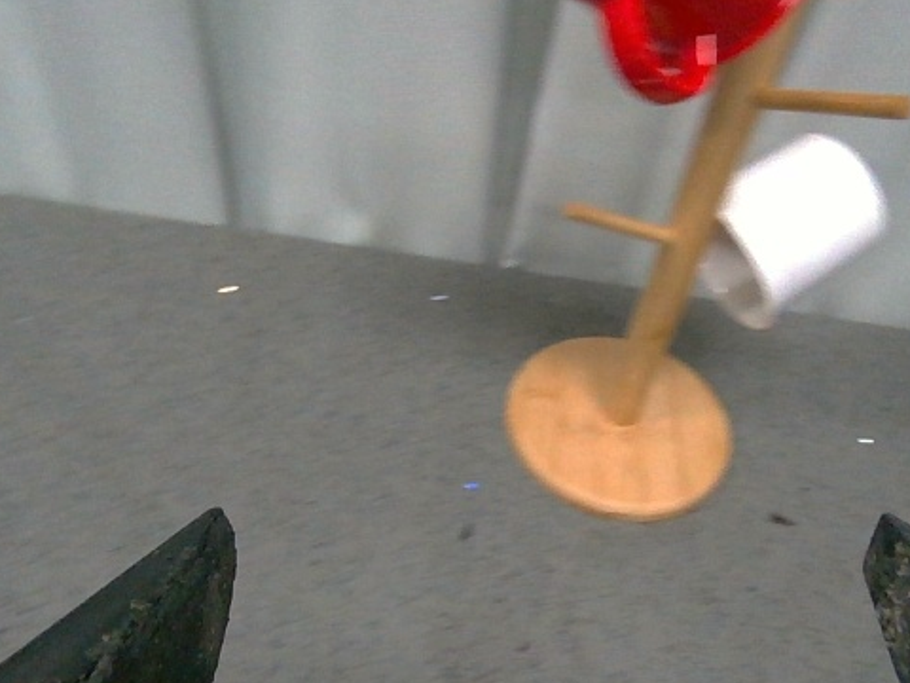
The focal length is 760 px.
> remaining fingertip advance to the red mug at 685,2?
The along-axis distance from the fingertips to the red mug at 685,2 works out to 16.8 cm.
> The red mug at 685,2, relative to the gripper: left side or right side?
From the hand's current position, the red mug at 685,2 is to the right.
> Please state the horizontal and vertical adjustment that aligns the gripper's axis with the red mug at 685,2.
The sideways and vertical offset from the gripper's axis to the red mug at 685,2 is 5.1 cm right and 5.8 cm up.
